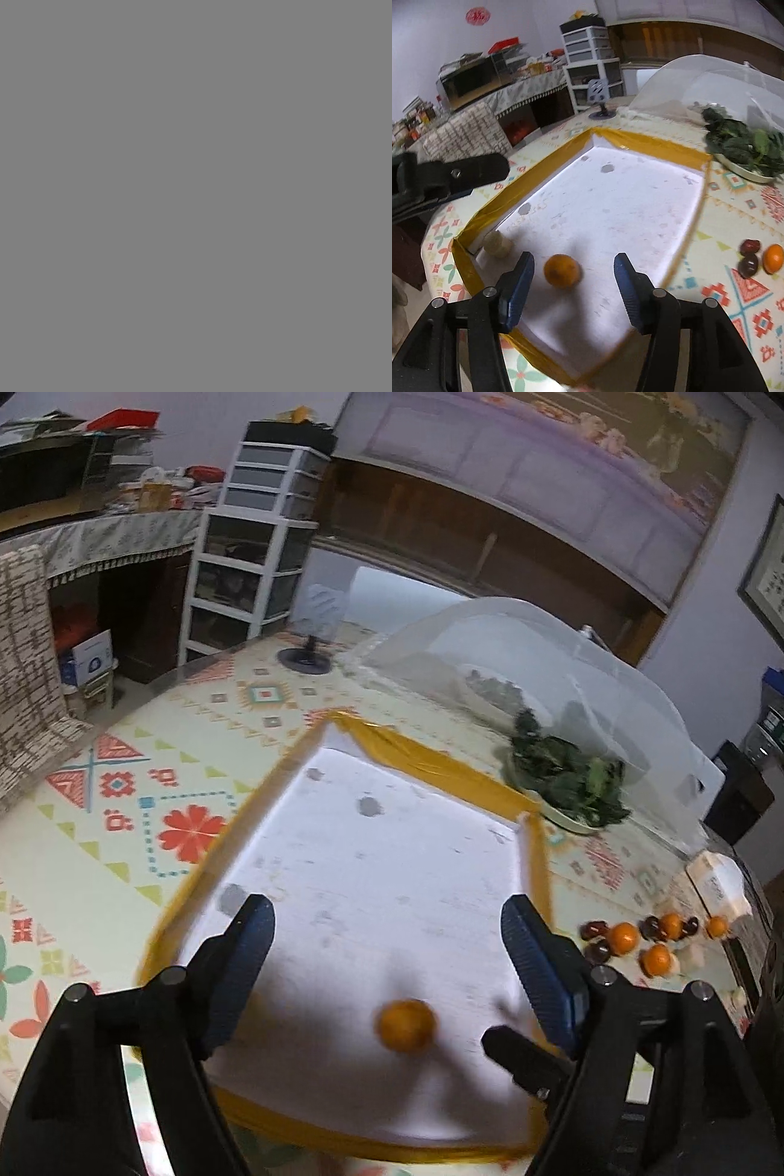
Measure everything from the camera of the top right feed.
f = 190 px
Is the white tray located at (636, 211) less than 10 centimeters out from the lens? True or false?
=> False.
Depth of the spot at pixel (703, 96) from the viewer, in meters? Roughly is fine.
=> 0.39 meters.
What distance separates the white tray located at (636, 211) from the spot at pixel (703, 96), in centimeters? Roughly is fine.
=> 43 centimeters.
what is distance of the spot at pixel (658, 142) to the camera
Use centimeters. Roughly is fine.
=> 28 centimeters.
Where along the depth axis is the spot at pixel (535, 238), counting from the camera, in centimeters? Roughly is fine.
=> 22 centimeters.
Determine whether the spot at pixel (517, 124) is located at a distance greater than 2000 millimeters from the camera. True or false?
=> False.
